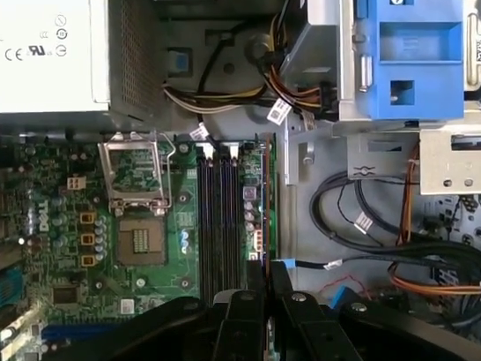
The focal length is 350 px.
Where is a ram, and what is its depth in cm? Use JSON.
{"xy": [268, 214], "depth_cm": 29.7}
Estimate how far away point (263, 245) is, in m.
0.296
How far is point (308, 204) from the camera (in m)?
0.319
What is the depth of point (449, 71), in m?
0.151
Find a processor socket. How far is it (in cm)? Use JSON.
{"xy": [140, 240], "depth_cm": 30.1}
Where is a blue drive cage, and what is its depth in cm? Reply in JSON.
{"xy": [409, 36], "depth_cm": 15.4}
